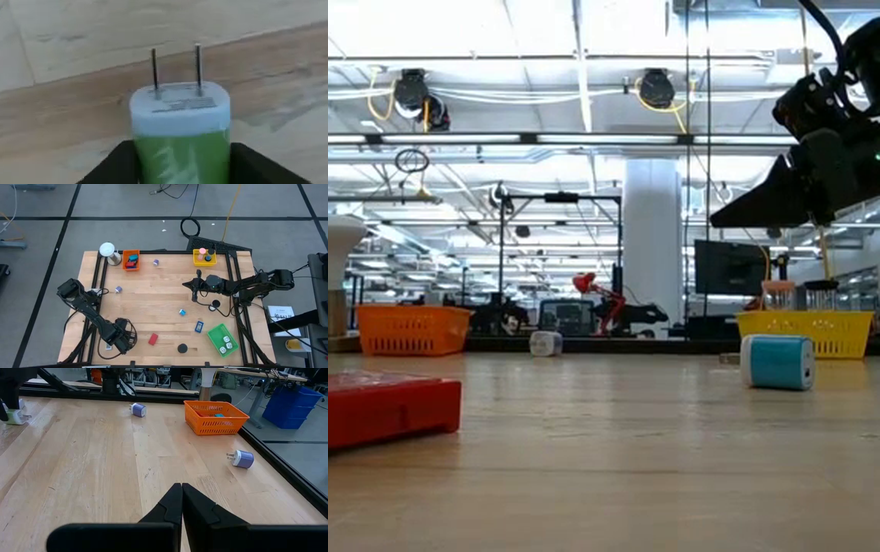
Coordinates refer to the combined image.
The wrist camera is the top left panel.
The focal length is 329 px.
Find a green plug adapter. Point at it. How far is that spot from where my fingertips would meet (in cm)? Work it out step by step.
Where the fingertips would meet: pixel (181, 153), depth: about 11.0 cm
Green plug adapter: pixel (181, 153), depth: about 9.2 cm
Forward = object depth - fingertip depth = 9.2 - 11.0 = -1.8 cm
Right of the fingertips: about -0.2 cm
Down from the fingertips: about -0.3 cm
Total distance = sqrt(forward^2 + right^2 + down^2) = sqrt((-1.8)^2 + (-0.2)^2 + (-0.3)^2) = 1.8 cm
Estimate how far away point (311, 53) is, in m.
0.11
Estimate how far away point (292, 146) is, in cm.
12.4
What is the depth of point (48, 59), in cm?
11.6
